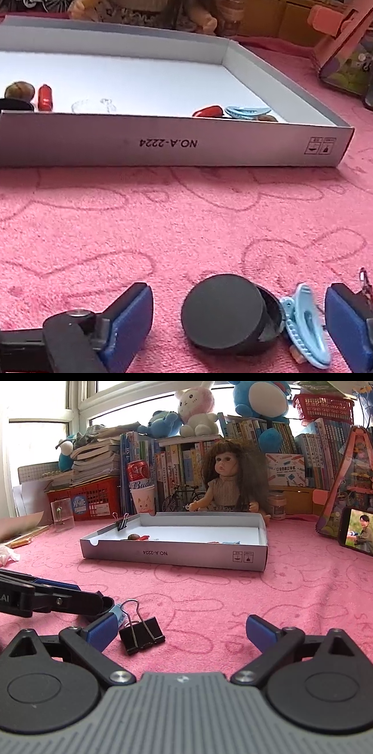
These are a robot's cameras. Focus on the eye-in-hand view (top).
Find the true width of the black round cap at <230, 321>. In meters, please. 0.042 meters
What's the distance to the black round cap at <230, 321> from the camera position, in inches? 6.4 inches
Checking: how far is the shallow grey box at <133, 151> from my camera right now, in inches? 10.1 inches
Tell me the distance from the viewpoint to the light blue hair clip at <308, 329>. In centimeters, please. 18.2 centimeters
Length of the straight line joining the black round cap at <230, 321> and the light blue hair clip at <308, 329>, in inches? 1.5 inches
